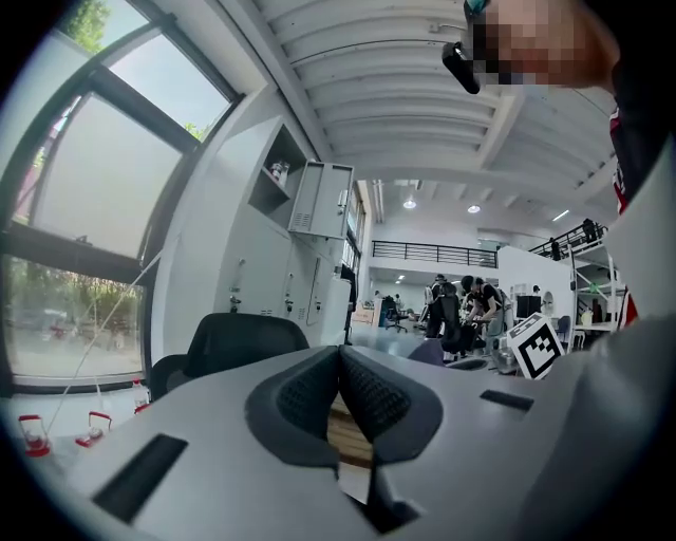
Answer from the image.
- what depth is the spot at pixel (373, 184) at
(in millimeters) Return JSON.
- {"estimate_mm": 5580}
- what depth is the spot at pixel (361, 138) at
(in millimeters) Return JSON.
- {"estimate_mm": 1650}
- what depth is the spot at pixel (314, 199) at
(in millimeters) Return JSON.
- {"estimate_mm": 757}
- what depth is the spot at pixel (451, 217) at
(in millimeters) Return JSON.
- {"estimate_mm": 5810}
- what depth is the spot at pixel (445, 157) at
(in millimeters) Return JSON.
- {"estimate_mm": 1490}
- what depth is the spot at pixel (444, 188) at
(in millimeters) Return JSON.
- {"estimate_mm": 5439}
